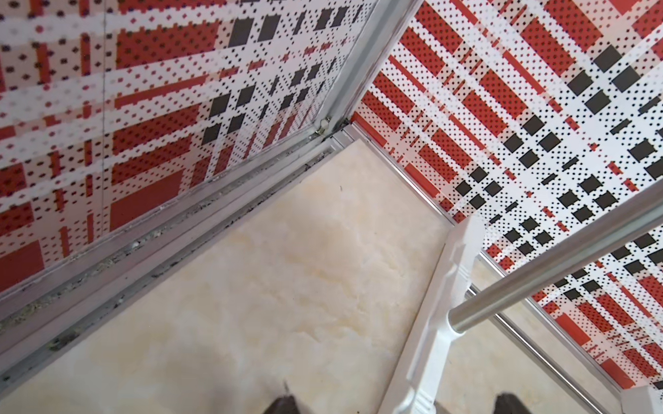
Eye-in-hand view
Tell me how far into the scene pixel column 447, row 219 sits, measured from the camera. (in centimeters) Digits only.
52.5
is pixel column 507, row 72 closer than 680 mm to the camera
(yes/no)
yes
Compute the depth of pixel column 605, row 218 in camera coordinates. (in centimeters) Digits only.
19.6
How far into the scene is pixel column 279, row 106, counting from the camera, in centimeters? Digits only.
41.3
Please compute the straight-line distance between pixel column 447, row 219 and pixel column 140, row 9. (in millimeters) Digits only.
447
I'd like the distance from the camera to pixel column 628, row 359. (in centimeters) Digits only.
48.6
